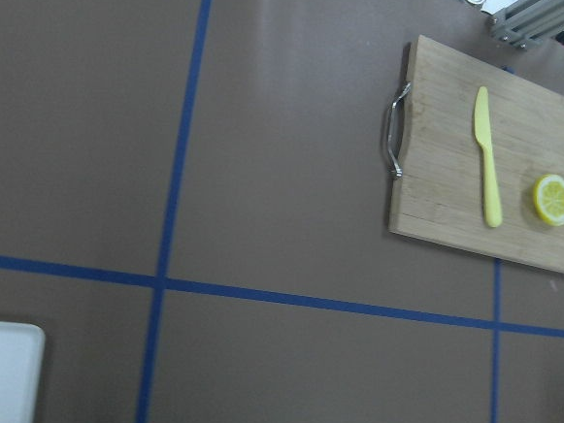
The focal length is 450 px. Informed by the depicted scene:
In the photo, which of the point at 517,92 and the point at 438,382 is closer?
the point at 438,382

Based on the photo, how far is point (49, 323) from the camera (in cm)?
38.2

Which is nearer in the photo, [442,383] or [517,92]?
[442,383]

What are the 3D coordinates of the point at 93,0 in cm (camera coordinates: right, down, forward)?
(-17.8, -19.9, 42.1)

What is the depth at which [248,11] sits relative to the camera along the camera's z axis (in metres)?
0.477

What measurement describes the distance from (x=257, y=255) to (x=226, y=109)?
15.2cm

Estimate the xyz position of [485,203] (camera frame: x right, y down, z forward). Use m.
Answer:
(0.243, -0.010, 0.540)

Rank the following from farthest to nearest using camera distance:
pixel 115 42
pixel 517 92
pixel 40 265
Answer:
pixel 517 92
pixel 115 42
pixel 40 265

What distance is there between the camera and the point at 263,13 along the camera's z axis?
483 millimetres

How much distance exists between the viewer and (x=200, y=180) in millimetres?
441

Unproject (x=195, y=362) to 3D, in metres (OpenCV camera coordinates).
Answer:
(-0.080, 0.141, 0.422)

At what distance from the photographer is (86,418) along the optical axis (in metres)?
0.385

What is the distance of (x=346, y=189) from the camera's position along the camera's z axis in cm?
49.7

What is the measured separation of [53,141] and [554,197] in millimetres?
568

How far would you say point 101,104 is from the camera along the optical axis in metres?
0.415

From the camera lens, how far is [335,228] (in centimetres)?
48.7

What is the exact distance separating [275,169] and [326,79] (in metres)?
0.123

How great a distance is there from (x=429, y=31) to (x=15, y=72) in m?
0.461

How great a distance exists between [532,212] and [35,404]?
0.578 meters

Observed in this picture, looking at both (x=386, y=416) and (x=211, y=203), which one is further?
(x=386, y=416)

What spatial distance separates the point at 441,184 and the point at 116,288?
1.203ft

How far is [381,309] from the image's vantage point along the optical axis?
497 millimetres

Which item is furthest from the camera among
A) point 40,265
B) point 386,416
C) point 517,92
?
point 517,92
